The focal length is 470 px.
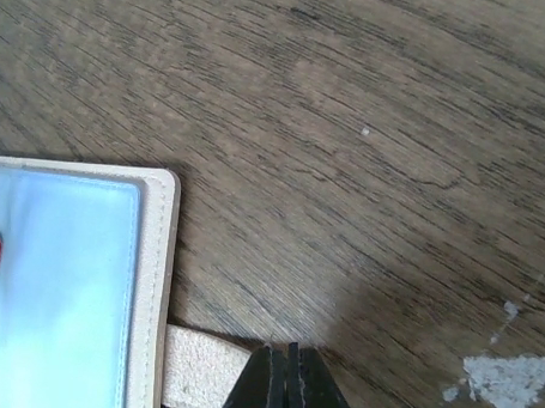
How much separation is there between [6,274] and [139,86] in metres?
0.073

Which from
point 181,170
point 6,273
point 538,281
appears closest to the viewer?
point 538,281

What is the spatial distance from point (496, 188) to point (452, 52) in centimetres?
3.0

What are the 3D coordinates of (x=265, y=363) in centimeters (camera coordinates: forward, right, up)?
(8.3, -0.1, -2.8)

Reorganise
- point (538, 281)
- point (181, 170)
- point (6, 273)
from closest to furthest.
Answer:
1. point (538, 281)
2. point (181, 170)
3. point (6, 273)

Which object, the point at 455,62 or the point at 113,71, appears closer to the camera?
the point at 455,62

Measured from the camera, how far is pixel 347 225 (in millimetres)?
107

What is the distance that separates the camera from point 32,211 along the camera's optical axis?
0.467ft

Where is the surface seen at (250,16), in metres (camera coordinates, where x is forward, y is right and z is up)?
(0.118, -0.005, 0.047)

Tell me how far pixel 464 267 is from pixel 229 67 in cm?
7.4

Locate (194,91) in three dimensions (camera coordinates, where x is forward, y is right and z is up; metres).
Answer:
(0.125, -0.021, 0.030)

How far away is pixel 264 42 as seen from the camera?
0.382ft

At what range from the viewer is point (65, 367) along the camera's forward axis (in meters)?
0.135

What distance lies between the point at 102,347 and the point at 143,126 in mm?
63

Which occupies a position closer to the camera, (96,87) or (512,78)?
(512,78)

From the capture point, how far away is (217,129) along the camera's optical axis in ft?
0.398

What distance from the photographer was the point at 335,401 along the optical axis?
67 millimetres

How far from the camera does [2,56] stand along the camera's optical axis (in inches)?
6.13

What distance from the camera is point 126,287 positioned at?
126 mm

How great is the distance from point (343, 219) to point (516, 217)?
1.41 inches

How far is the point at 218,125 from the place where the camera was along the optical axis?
0.121 metres

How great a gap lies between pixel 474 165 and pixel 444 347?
0.039 metres

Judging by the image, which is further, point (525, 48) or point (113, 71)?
point (113, 71)
